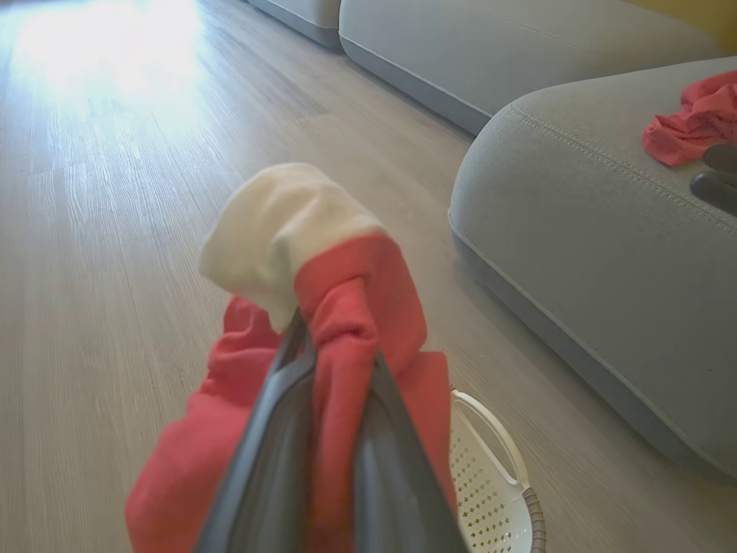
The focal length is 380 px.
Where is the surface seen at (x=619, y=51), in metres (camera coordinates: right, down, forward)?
(0.534, -0.481, 0.805)

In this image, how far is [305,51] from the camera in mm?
1672

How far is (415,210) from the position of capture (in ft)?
3.027

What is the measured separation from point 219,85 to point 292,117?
1.319 ft

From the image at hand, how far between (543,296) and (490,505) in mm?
295

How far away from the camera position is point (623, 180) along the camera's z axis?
44.4 centimetres

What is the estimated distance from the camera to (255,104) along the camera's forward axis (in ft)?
4.183

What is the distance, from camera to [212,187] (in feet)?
3.042

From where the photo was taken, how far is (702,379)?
426 mm

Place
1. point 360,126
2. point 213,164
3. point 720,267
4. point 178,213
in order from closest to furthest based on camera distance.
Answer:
point 720,267 → point 178,213 → point 213,164 → point 360,126

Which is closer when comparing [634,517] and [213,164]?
[634,517]

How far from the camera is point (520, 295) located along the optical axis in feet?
2.030

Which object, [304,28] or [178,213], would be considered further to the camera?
[304,28]

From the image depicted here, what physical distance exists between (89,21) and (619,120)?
2.642 m

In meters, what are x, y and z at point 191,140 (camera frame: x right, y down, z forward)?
(-0.534, -0.408, 1.080)

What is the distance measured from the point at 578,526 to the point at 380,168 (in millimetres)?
857

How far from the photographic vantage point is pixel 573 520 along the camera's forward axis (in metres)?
0.504

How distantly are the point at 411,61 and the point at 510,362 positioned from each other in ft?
3.336

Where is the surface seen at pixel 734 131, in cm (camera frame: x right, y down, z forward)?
(39.8, -15.8, 41.4)

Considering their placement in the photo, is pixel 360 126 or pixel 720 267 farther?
pixel 360 126

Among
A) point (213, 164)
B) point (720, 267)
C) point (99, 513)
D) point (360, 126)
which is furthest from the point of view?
point (360, 126)

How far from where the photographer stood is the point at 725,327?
39.4cm

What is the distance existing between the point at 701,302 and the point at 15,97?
194.3cm
